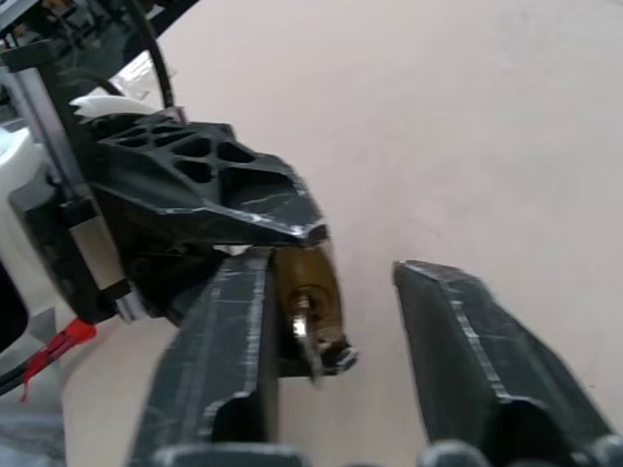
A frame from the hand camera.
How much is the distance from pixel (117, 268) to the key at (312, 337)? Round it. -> 6 cm
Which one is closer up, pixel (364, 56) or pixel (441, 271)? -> pixel (441, 271)
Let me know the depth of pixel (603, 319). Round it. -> 18 cm
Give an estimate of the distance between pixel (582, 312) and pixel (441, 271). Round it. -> 12 cm
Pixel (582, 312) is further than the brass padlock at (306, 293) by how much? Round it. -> 8 cm
